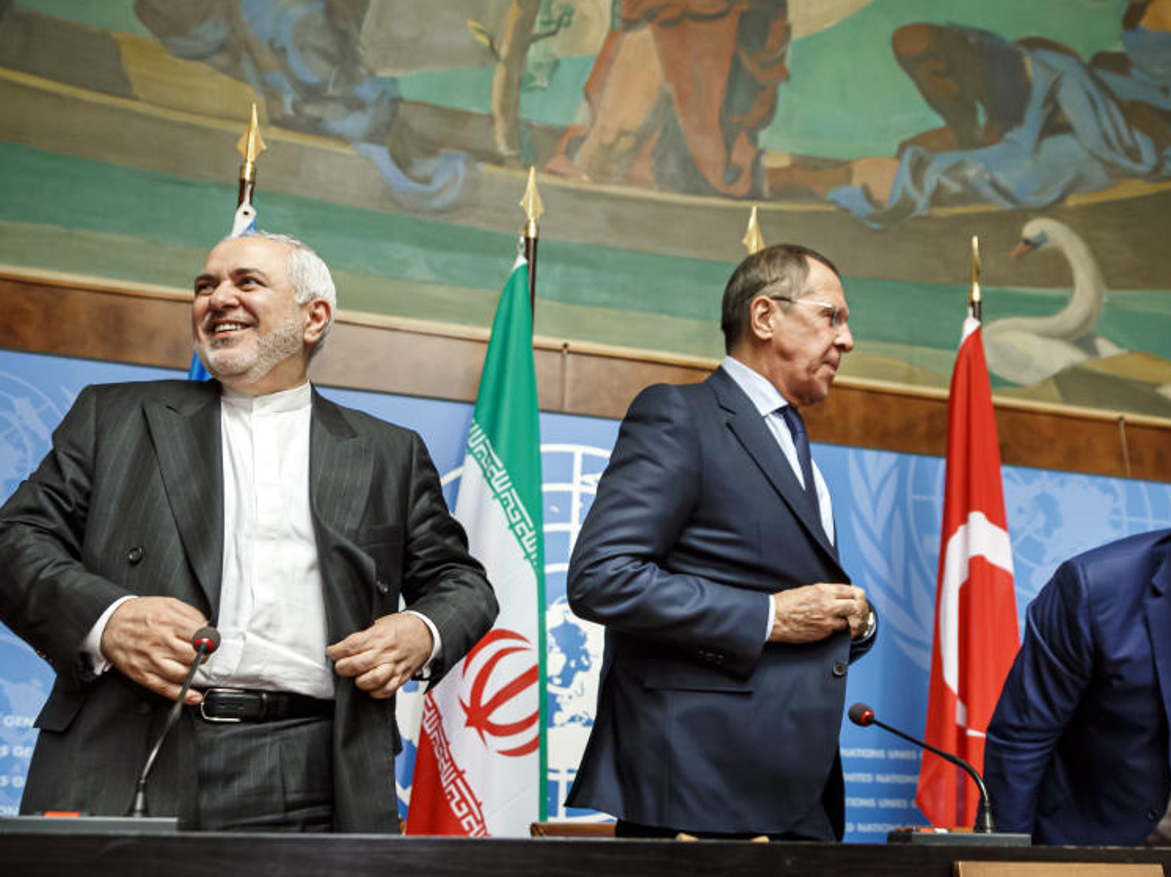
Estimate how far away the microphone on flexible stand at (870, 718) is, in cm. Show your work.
Opposite edges: (851, 705), (992, 830)
True span: about 29.2 cm
Apparent span = sqrt((992 - 851)^2 + (830 - 705)^2) = 188 px
Focal length: about 1370 px
Depth = focal length * true span / apparent span = 1370 * 29.2 / 188 = 212.8 cm
